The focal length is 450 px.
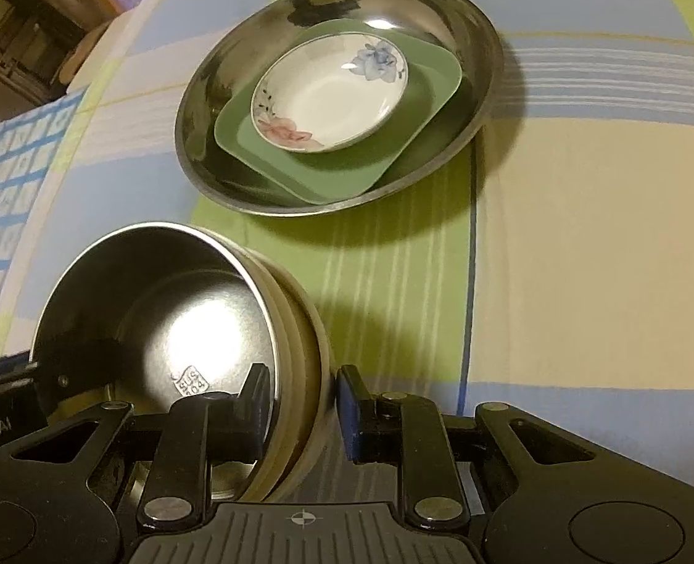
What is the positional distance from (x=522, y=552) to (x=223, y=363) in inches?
5.19

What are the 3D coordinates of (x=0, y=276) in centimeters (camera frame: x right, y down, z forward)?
(-76.7, -0.4, 81.0)

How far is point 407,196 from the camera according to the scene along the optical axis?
0.812 ft

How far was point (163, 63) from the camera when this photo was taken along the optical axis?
1.255 ft

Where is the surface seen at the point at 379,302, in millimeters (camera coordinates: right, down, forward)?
(16, 10, 231)

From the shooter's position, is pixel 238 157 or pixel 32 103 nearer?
pixel 238 157

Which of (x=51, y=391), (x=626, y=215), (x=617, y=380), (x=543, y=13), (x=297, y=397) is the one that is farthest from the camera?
(x=543, y=13)

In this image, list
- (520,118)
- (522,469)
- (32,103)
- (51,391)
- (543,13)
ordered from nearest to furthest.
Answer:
1. (522,469)
2. (51,391)
3. (520,118)
4. (543,13)
5. (32,103)

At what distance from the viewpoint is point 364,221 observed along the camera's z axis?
25.1 centimetres

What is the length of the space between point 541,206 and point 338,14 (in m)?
0.201

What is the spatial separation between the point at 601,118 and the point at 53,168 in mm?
464

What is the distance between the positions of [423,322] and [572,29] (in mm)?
225

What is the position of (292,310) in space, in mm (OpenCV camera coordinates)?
(-16, 8, 135)

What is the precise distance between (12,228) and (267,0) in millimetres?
871

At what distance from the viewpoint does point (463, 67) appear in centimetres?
25.4

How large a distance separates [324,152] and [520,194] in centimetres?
11.3

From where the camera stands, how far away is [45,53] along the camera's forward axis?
1659mm

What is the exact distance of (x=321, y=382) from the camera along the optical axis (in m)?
0.132

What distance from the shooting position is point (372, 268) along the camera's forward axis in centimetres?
23.9

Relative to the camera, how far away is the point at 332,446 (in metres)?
0.207

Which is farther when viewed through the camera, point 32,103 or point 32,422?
point 32,103

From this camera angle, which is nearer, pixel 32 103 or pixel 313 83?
pixel 313 83

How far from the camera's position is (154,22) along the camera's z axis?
430mm
